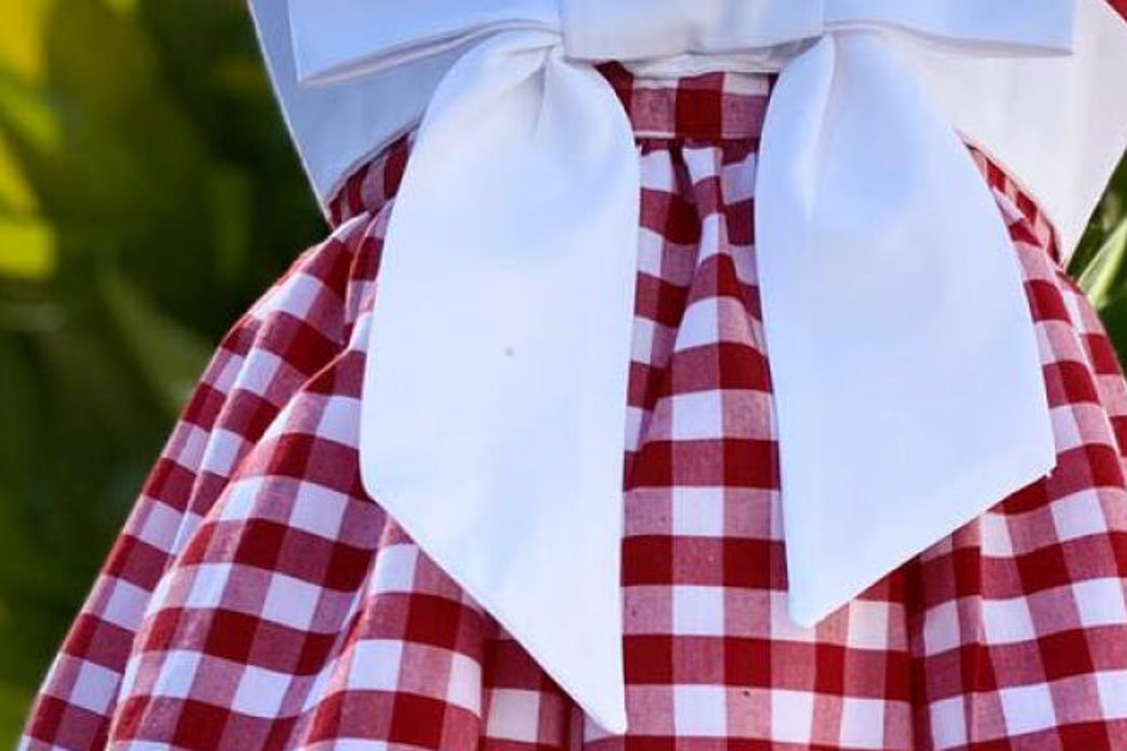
**Would you mind estimating how wide the bow tail at (x=513, y=354) is? Round it. Spell it out.**
two inches

**The bow tail at (x=513, y=354) — real length? Round it. Spell it out.**
six inches

**Compute the depth of the bow tail at (x=513, y=354) in camera coordinates. Round it. Spell it out.**
twenty-six inches

